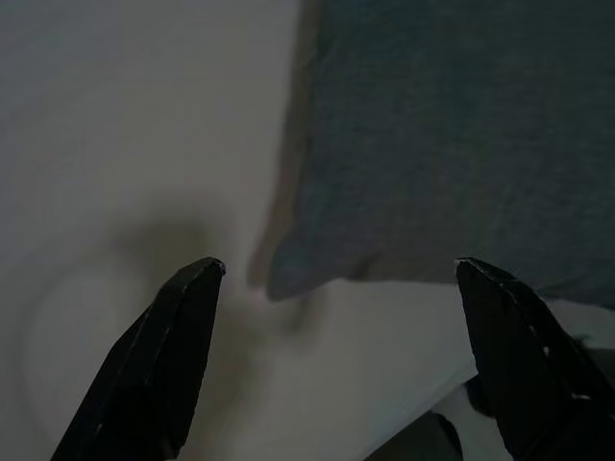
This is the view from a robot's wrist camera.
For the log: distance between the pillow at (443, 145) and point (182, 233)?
That's roughly 15.2 centimetres.
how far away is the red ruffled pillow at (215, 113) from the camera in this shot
I can't tell, because I don't see any red ruffled pillow.
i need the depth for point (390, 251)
It's about 21.0 centimetres away.
